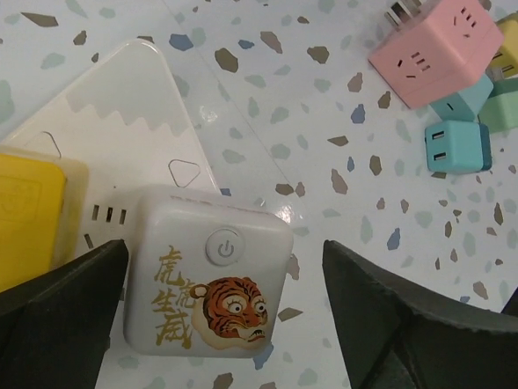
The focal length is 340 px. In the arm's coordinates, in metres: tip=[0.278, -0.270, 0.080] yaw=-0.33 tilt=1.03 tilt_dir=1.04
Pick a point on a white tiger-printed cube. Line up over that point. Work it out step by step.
White tiger-printed cube: pixel (210, 281)
Spot straight below the gripper: (223, 247)
Offset right in the picture ≈ -0.012 m
Offset up in the picture ≈ -0.011 m
Picture right, in the arm's axes = (cos(yaw), sin(yaw)) = (cos(-0.33), sin(-0.33)) = (0.946, -0.324)
Picture up, in the arm's axes = (-sin(yaw), cos(yaw)) = (0.324, 0.946)
Move = offset right · picture right + offset up · picture up = -0.012 · (0.946, -0.324) + (-0.011) · (0.324, 0.946) = (-0.015, -0.007) m
Goal = tip + move = (0.278, -0.270) + (-0.015, -0.007) = (0.263, -0.277) m
Length of the move = √((-0.015)² + (-0.007)²) = 0.017 m
Lined up to begin with (within 0.02 m)? 0.017 < 0.02, so yes
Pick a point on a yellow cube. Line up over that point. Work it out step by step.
Yellow cube: pixel (3, 215)
Spot straight below the gripper: (223, 247)
Offset right in the picture ≈ -0.075 m
Offset up in the picture ≈ 0.009 m
Picture right, in the arm's axes = (cos(yaw), sin(yaw)) = (cos(-0.33), sin(-0.33)) = (0.946, -0.324)
Picture up, in the arm's axes = (-sin(yaw), cos(yaw)) = (0.324, 0.946)
Move = offset right · picture right + offset up · picture up = -0.075 · (0.946, -0.324) + 0.009 · (0.324, 0.946) = (-0.068, 0.033) m
Goal = tip + move = (0.278, -0.270) + (-0.068, 0.033) = (0.210, -0.237) m
Length of the move = √((-0.068)² + 0.033²) = 0.076 m
Lined up to begin with (within 0.02 m)? 0.076 ≥ 0.02, so no
